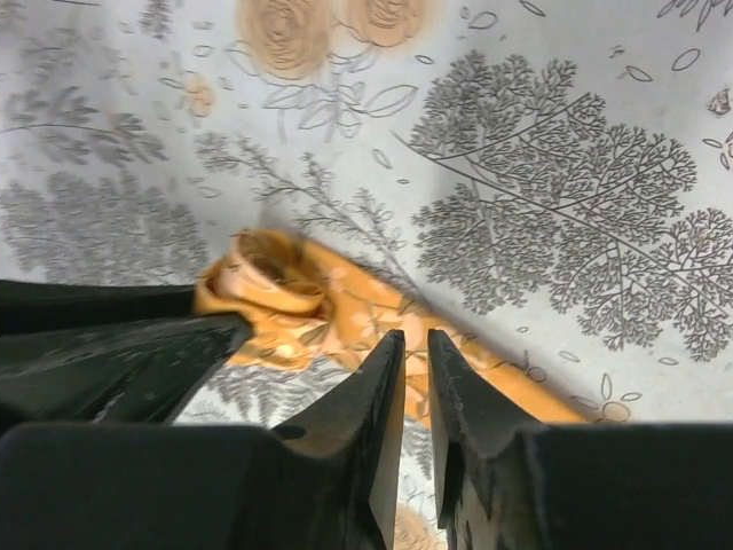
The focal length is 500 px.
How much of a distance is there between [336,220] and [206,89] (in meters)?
0.07

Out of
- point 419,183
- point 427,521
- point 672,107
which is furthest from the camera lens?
point 427,521

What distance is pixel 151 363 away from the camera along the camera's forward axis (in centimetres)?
18.2

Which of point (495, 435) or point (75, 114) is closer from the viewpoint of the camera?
point (495, 435)

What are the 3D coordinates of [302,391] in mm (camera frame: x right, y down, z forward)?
(-30, 57, 245)

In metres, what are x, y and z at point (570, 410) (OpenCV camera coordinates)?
(0.078, 0.052, 0.180)

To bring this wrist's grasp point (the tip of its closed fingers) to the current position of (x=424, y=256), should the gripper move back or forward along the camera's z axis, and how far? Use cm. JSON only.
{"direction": "forward", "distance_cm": 4.0}

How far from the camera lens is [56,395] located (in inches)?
6.71

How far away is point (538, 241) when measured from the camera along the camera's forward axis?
0.545 feet

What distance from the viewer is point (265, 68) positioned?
0.19 m

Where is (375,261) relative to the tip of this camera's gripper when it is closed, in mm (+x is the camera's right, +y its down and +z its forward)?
(-11, -25, 52)

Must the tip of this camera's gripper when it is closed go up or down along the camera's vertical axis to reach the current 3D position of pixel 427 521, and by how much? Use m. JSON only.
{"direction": "down", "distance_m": 0.101}

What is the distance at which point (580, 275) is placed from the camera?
0.537 feet

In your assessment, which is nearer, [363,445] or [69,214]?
[363,445]

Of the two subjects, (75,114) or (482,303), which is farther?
(75,114)

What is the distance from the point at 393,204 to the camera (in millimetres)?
187

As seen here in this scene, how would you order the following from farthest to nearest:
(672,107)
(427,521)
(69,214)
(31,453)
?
(69,214), (427,521), (672,107), (31,453)

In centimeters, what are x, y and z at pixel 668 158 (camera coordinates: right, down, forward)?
(9.0, -3.5, 13.9)

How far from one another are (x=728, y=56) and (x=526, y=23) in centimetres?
5.7

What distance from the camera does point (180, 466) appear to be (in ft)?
0.11

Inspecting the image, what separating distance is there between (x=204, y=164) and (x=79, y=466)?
205 mm

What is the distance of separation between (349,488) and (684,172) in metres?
0.14

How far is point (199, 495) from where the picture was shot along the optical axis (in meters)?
0.03

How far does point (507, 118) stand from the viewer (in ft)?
0.52

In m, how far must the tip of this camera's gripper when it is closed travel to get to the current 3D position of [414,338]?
0.05

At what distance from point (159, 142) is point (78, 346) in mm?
104

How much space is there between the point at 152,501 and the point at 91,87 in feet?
0.83
